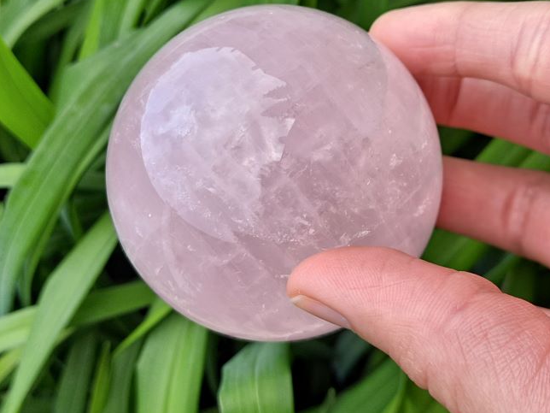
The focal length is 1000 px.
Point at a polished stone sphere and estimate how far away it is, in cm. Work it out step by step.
Location: (267, 164)
Edges: (129, 256), (403, 67)
Apparent size = √((403 − 129)² + (256 − 67)²) = 333 px
True size ≈ 6.7 cm
Distance = focal length × true size ÷ apparent size = 1000 × 6.7 ÷ 333 = 20.1 cm
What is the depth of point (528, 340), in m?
0.181
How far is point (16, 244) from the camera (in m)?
0.239
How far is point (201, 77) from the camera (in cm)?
20.2
